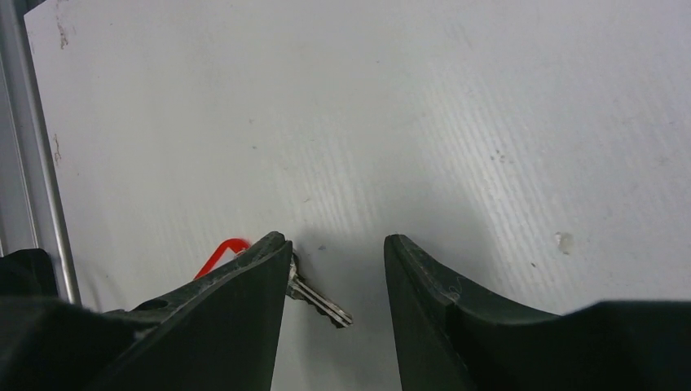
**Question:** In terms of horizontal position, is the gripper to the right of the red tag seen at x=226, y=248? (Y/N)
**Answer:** Y

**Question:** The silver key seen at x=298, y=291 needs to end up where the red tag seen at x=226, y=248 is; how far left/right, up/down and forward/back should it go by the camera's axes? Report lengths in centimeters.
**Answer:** left by 3.5, up by 1.7 and forward by 1.2

